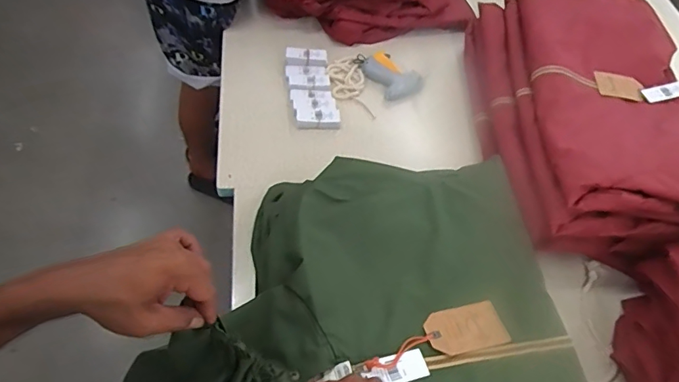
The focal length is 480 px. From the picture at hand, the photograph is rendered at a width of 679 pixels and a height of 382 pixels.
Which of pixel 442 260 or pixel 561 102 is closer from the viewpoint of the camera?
pixel 442 260

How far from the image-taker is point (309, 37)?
40.57 inches

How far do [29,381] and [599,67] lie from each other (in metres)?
1.567

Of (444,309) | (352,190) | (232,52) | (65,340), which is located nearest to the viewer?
(444,309)

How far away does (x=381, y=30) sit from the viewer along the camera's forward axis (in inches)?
40.84

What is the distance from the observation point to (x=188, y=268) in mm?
404

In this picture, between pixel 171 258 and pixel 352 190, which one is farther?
pixel 352 190

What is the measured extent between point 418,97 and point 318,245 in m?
0.480

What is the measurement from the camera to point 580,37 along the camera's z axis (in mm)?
906

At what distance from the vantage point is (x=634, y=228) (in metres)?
0.699

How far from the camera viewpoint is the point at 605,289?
2.523 feet

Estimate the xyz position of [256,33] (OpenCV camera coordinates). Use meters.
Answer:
(-0.182, -0.345, 1.039)

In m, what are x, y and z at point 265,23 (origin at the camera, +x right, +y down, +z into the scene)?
(-0.164, -0.370, 1.052)

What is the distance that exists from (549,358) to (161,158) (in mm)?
1674

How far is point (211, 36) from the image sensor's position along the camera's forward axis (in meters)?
1.015

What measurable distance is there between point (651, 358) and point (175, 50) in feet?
3.508

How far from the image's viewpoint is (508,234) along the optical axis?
65.1 cm

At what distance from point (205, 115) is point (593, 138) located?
90.0 centimetres

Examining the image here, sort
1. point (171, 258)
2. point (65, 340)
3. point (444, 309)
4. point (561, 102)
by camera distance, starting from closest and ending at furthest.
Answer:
point (171, 258)
point (444, 309)
point (561, 102)
point (65, 340)

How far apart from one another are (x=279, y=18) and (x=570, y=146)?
674mm

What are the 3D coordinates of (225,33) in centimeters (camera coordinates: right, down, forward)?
(-24.3, -33.7, 101.3)

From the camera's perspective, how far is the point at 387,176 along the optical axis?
67.6 cm

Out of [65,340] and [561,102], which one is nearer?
[561,102]
